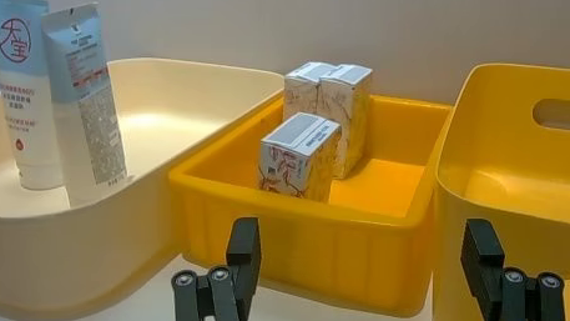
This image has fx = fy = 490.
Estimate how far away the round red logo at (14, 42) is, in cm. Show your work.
Physical size ≈ 3.7 cm
Endpoints: (9, 19), (19, 61)
Size in pixels = sqrt((19 - 9)^2 + (61 - 19)^2) = 43 px
Depth = focal length * physical size / size in pixels = 490 * 3.7 / 43 = 42.2 cm
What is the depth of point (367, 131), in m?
0.527
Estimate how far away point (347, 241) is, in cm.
30.5
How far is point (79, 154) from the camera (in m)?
0.376
